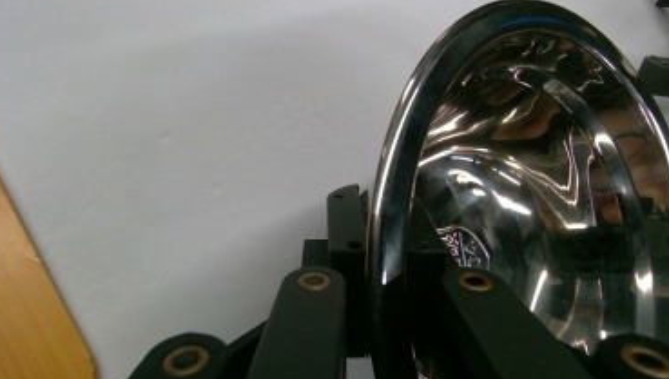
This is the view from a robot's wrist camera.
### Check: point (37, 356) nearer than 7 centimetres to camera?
No.

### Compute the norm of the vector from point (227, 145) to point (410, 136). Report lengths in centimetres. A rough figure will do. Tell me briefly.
distance from point (227, 145) to point (410, 136) is roughly 9 centimetres

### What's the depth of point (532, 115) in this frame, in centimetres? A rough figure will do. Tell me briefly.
From where the picture was taken, point (532, 115) is about 15 centimetres away.

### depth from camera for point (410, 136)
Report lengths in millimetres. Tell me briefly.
From the lens, point (410, 136) is about 79 millimetres away.

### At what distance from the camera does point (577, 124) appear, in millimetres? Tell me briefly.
The distance from the camera to point (577, 124) is 155 millimetres.

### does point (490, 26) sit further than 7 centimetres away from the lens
Yes.

